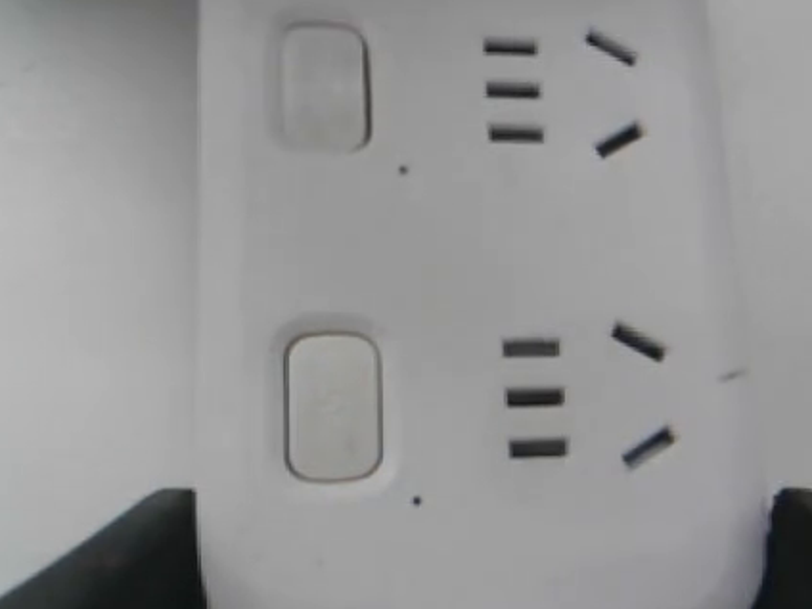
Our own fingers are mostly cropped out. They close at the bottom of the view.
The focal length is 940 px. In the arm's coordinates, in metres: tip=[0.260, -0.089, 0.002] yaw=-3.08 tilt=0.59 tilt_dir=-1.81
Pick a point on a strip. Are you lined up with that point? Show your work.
Strip: at (466, 541)
Spot straight below the gripper: (492, 595)
Offset right in the image ≈ -0.006 m
Offset up in the image ≈ 0.007 m
Image right, in the arm's axes = (cos(yaw), sin(yaw)) = (cos(-3.08), sin(-3.08)) = (-0.998, -0.062)
Image up, in the arm's axes = (-sin(yaw), cos(yaw)) = (0.062, -0.998)
Move = offset right × image right + offset up × image up = -0.006 × (-0.998, -0.062) + 0.007 × (0.062, -0.998) = (0.006, -0.007) m
Target = tip + move = (0.260, -0.089) + (0.006, -0.007) = (0.266, -0.096) m
Distance to move = √(0.006² + (-0.007)²) = 0.009 m
Lined up (within 0.02 m)? 0.009 < 0.02, so yes
